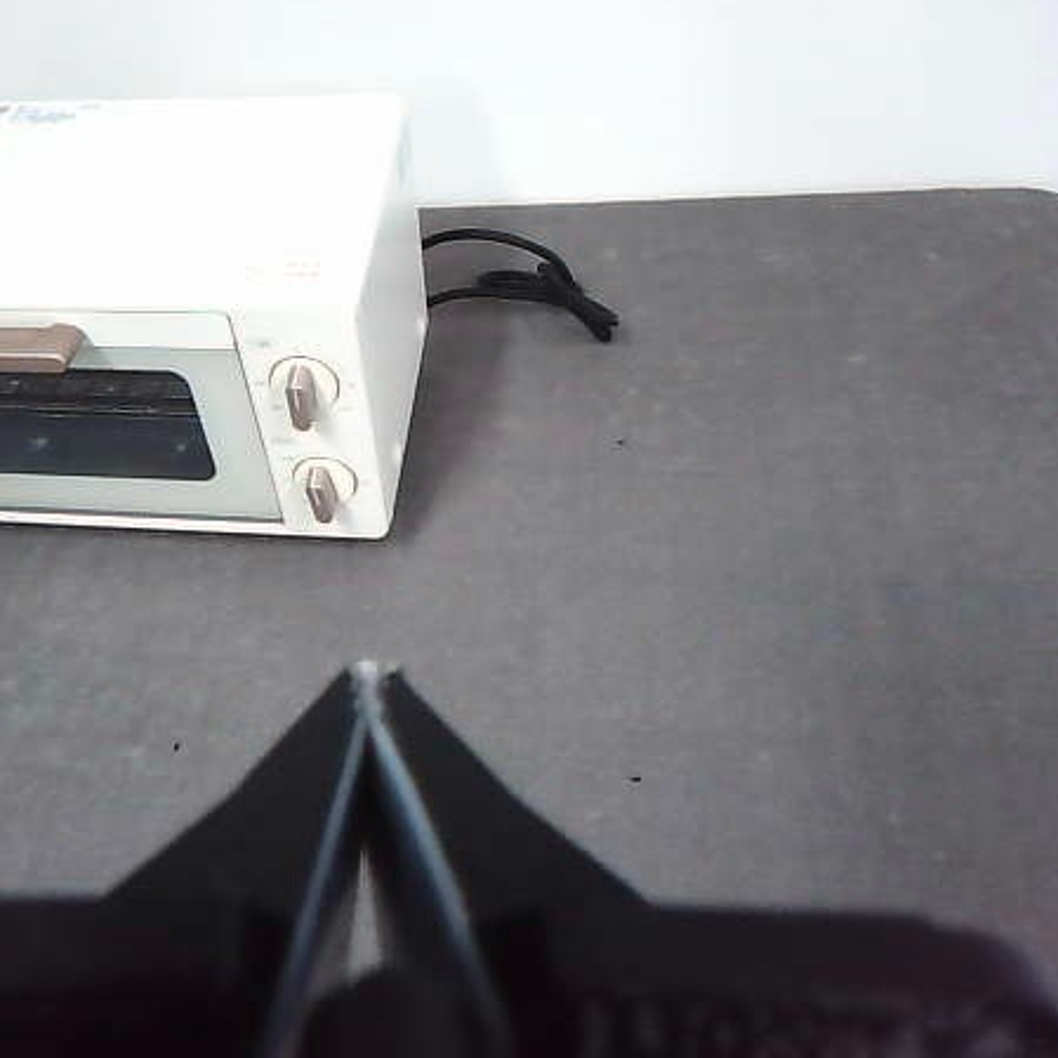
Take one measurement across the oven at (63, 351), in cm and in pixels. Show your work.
Physical span ≈ 25.8 cm
Opposite edges: (63, 102), (63, 521)
Apparent span = 521 - 102 = 419 px
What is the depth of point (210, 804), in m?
0.562
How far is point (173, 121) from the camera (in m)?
0.635
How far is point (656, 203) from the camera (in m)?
0.892
